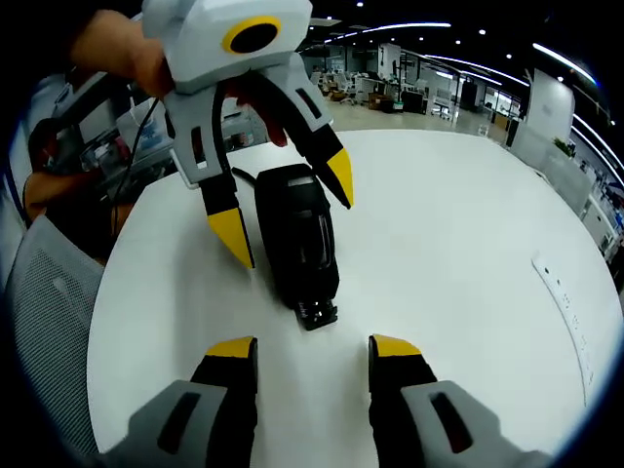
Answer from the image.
> depth of point (465, 111)
Answer in cm. Use a full sentence.
The camera depth at point (465, 111) is 375.8 cm.
> Which one's further back, point (486, 231) or point (220, 394)? Use a full sentence.
In terms of distance to the camera, between point (486, 231) and point (220, 394) the larger belongs to point (486, 231).
> what depth is point (149, 255) at
Answer in cm. Use a full sentence.
Point (149, 255) lies at roughly 19.5 cm from the camera.
> Based on this photo, what's the distance between point (404, 77) and point (486, 231) (cm)? Use a full sentence.
Measured in 3D, the distance from point (404, 77) to point (486, 231) is 537.0 cm.
> From this vantage point, how far off is point (332, 90) (cm)? Use a full sentence.
From where the picture was taken, point (332, 90) is about 398.3 cm away.
> point (404, 77) further from lens than point (370, 326)
Write 1 for yes and 0 for no.
1
